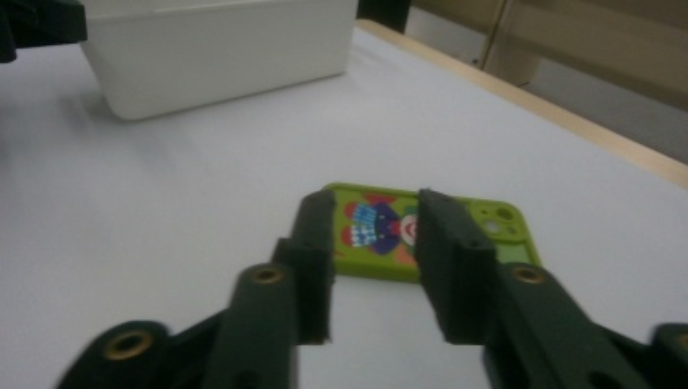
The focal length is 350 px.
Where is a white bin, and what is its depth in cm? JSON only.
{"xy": [182, 54], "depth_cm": 31.2}
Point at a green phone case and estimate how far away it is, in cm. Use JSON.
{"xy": [375, 209], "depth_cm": 25.3}
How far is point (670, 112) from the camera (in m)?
1.951
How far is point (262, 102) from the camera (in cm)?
37.4
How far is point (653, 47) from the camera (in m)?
1.257
